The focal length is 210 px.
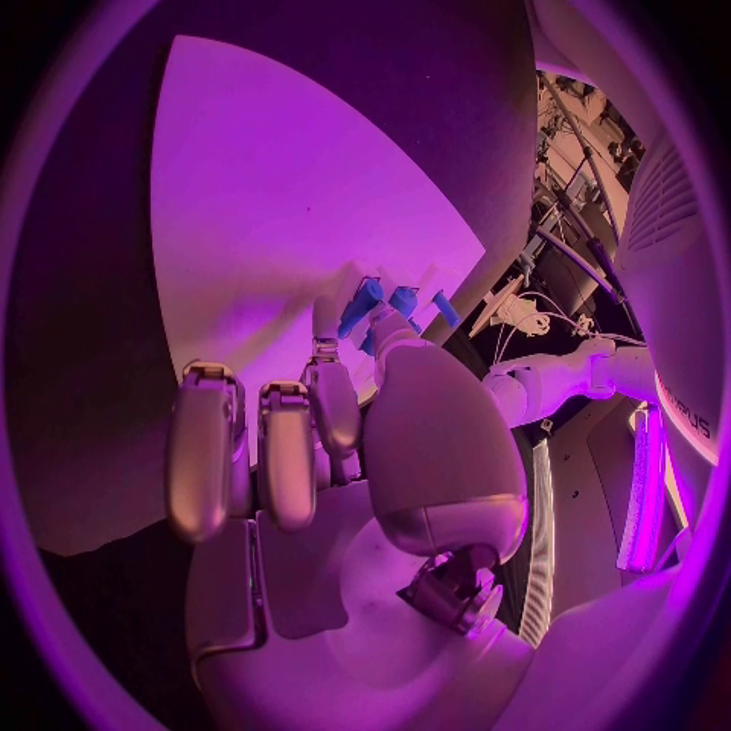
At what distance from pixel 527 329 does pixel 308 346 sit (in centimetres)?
178.2

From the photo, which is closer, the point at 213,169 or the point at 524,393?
the point at 213,169

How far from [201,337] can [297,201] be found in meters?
0.08

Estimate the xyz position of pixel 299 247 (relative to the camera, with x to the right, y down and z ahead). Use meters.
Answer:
(-0.032, -0.050, 0.100)

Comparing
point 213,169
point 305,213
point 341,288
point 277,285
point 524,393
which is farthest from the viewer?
point 524,393

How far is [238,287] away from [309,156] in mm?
61

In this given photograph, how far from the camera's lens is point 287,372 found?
0.18 metres

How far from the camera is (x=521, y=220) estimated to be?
0.30 m

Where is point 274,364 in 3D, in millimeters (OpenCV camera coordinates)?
(-70, 0, 160)

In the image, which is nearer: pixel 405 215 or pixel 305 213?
pixel 305 213

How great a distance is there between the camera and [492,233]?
0.869 ft

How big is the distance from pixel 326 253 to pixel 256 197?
2.08 inches

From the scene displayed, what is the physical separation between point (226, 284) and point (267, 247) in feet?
0.08

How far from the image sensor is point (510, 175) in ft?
0.55

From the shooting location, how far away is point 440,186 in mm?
128

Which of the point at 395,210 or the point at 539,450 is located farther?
the point at 539,450

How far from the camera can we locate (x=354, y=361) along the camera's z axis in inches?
10.62

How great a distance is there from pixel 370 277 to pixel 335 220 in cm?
4.3

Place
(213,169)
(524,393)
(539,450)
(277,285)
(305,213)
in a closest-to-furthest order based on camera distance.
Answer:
(213,169) → (305,213) → (277,285) → (524,393) → (539,450)

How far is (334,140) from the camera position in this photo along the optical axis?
68mm

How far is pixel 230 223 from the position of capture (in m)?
0.07

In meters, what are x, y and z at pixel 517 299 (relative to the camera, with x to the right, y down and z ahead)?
(1.238, -0.414, 1.307)

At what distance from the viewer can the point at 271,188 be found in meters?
0.07
